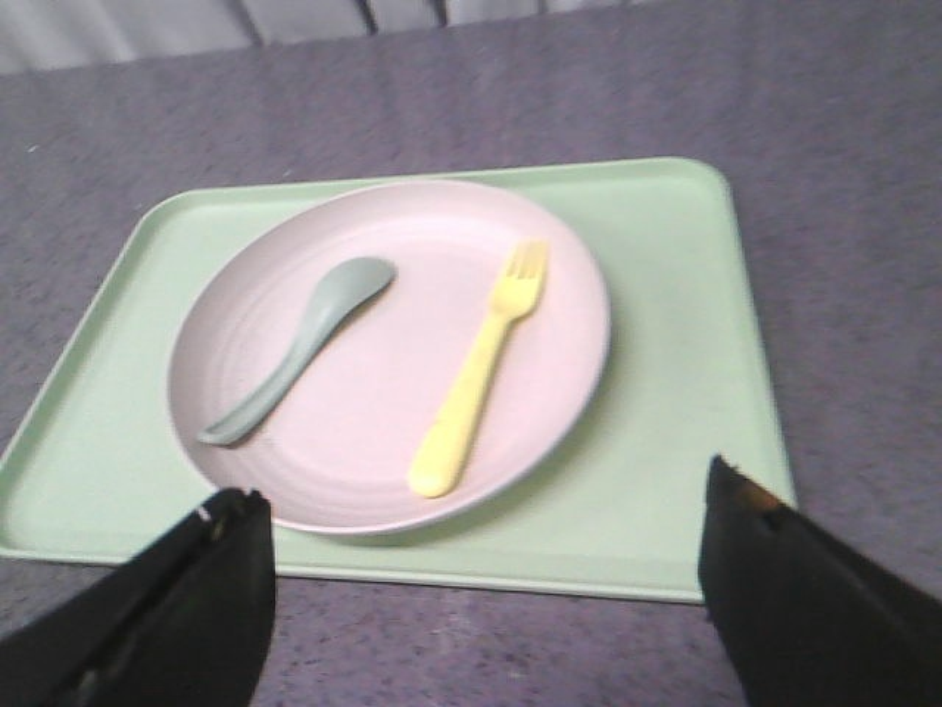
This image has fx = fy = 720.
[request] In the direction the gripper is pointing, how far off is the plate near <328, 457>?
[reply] 0.211 m
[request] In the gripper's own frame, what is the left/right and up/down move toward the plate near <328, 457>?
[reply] 0.071 m to the left / 0.107 m down
